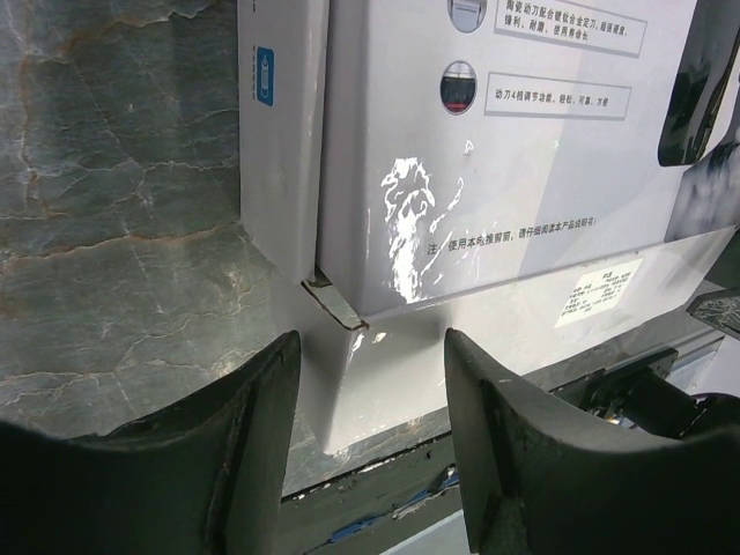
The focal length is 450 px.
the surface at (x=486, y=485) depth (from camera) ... 89 millimetres
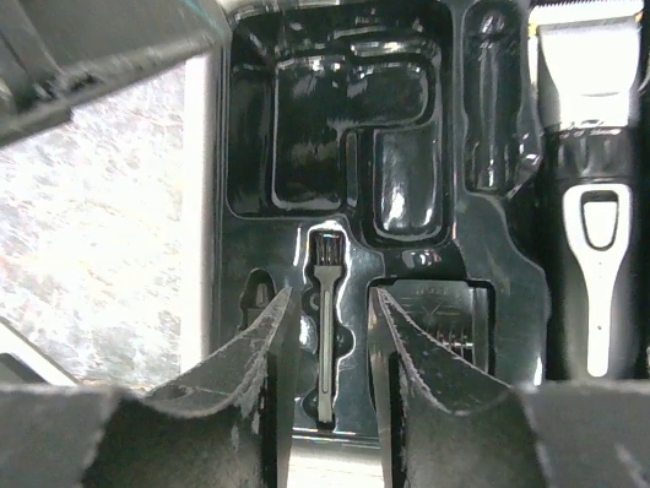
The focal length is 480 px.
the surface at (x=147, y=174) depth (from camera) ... 290 millimetres
